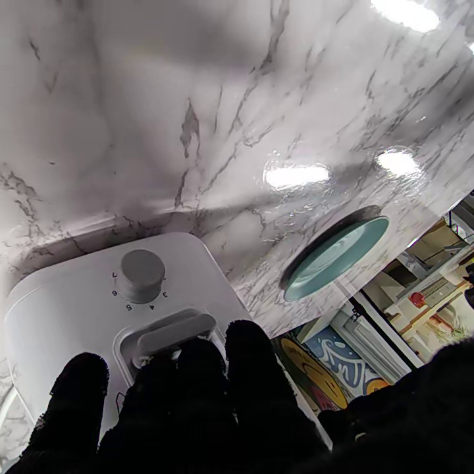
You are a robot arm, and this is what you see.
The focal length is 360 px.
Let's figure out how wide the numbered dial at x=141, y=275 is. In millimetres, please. 23
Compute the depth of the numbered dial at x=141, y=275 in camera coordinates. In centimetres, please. 19.2
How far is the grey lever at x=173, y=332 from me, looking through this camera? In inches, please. 7.3
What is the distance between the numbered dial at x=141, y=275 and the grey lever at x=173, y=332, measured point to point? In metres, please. 0.034
